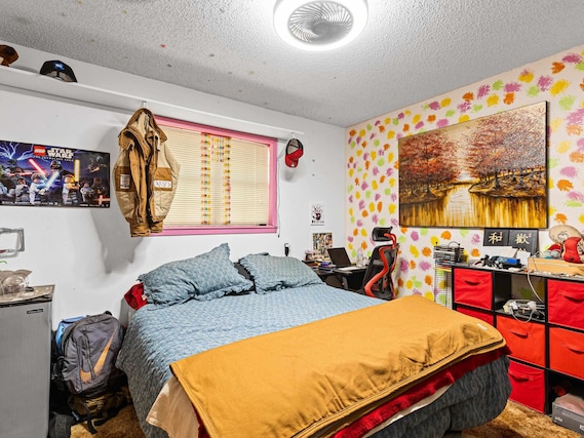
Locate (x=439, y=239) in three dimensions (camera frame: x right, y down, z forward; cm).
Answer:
(147, 20, 316)

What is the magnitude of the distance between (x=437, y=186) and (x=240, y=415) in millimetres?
2859

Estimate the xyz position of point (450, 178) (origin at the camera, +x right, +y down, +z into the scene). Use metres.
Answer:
(1.53, -0.39, 3.06)

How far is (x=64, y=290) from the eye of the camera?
246 cm

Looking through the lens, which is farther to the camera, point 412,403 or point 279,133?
point 279,133

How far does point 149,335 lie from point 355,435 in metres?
1.25

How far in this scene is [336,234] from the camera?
13.5 ft

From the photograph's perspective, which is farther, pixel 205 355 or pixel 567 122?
pixel 567 122

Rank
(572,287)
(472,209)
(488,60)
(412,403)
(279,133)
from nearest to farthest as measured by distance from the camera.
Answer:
(412,403) < (572,287) < (488,60) < (472,209) < (279,133)

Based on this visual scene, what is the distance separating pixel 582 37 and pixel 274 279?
9.35 feet

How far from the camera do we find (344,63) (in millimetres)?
2507

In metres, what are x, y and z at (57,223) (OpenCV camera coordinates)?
(-1.77, 0.03, 2.45)

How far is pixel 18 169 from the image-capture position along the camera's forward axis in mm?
2316

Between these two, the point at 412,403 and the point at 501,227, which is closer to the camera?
the point at 412,403

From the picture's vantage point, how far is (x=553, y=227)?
94.1 inches

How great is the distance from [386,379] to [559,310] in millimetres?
1635

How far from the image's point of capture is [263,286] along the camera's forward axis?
2.74m

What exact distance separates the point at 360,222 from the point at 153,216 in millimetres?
2453

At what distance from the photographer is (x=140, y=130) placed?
248cm

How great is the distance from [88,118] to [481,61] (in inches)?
124

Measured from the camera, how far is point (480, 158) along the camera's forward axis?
9.27 feet

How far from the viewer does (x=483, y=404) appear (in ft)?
5.39

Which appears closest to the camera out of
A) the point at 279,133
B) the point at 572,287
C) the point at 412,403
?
the point at 412,403
